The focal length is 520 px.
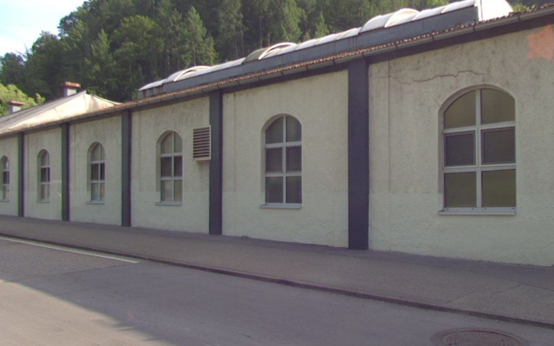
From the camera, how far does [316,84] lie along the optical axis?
11596mm

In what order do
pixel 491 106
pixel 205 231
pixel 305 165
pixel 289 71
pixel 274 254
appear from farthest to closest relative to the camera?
pixel 205 231 > pixel 289 71 > pixel 305 165 > pixel 274 254 > pixel 491 106

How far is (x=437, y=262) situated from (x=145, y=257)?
19.0 ft

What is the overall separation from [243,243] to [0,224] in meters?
5.76

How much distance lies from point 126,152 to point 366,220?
10.1 meters

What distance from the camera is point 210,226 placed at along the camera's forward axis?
14.2m

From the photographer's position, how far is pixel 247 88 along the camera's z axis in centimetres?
1328

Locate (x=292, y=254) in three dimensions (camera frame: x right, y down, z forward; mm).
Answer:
(338, 1655, 10714)

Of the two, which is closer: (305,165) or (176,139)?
(305,165)

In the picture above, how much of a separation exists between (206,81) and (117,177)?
25.7 feet

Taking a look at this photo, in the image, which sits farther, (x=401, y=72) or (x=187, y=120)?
(x=187, y=120)

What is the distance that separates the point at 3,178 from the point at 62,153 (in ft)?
25.6

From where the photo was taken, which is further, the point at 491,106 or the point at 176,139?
the point at 176,139

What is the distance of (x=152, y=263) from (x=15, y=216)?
1820cm

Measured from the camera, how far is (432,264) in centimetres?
900

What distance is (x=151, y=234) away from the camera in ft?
53.6

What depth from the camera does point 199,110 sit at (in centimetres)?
1492

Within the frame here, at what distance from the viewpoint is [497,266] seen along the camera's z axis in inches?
332

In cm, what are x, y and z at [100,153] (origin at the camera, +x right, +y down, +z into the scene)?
(-641, -71, 1967)

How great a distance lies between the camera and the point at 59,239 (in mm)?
15441

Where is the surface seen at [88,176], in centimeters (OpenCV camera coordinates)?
(-704, 14, 2014)

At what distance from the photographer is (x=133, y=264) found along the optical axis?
10289mm

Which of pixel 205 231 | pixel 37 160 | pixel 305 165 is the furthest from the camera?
pixel 37 160
